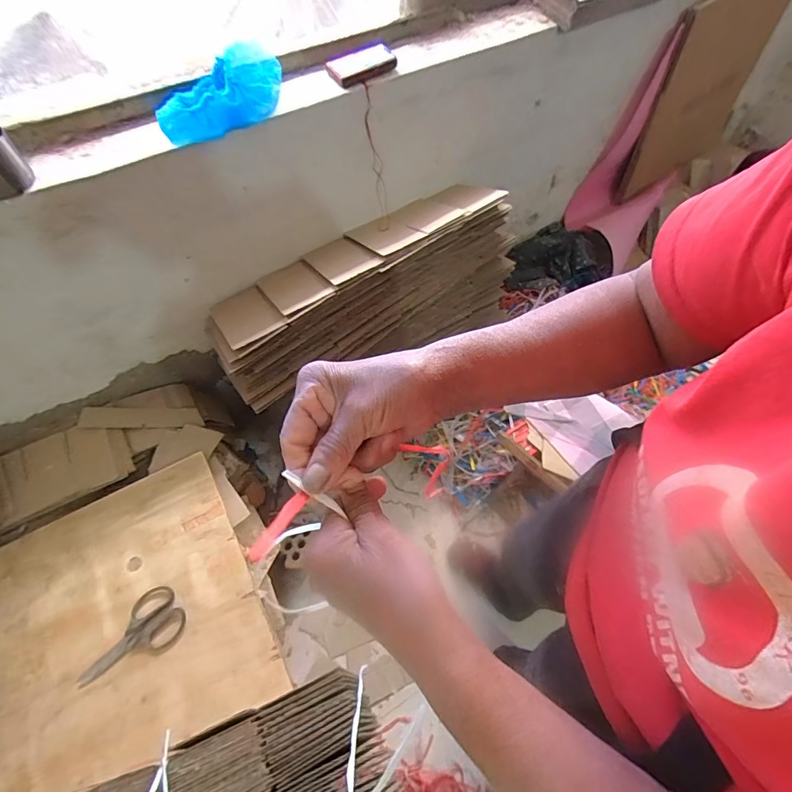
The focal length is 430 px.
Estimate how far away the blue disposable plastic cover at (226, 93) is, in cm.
73.2
